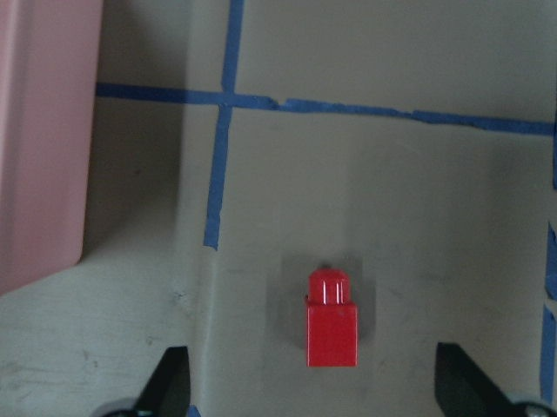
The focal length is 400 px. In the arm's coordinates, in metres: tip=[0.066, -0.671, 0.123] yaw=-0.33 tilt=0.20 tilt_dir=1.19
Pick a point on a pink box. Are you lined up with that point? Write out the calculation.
Pink box: pixel (49, 36)
Where the gripper would land: (296, 307)
Error right in the picture ~ -0.132 m
Error up in the picture ~ 0.156 m
Picture right, in the arm's axes = (cos(yaw), sin(yaw)) = (cos(-0.33), sin(-0.33)) = (0.946, -0.324)
Picture up, in the arm's axes = (-sin(yaw), cos(yaw)) = (0.324, 0.946)
Move = error right * picture right + error up * picture up = -0.132 * (0.946, -0.324) + 0.156 * (0.324, 0.946) = (-0.074, 0.190) m
Target = tip + move = (0.066, -0.671) + (-0.074, 0.190) = (-0.008, -0.481) m
Length of the move = sqrt((-0.074)**2 + 0.190**2) = 0.204 m
Lined up (within 0.02 m)? 0.204 >= 0.02, so no
